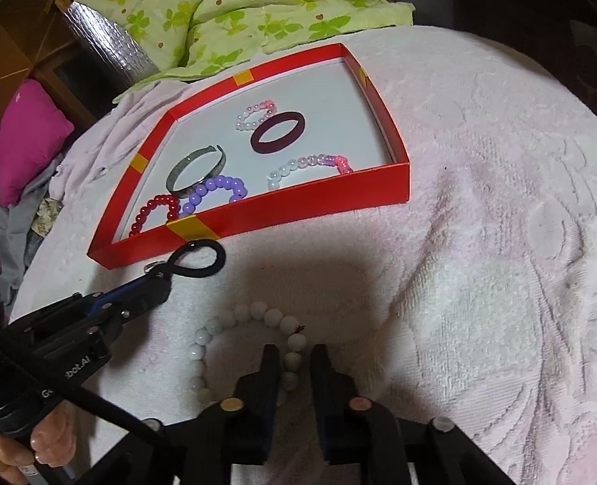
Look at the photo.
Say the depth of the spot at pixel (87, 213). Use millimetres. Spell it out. Three hundred forty-two millimetres
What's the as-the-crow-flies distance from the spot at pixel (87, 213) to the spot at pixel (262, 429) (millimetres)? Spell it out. Four hundred forty-four millimetres
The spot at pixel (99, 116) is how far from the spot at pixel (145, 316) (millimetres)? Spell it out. One thousand fifteen millimetres
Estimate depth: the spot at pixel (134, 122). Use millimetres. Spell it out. Four hundred fifty-nine millimetres
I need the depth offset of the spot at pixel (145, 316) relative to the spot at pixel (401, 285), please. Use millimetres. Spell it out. Forty-four millimetres
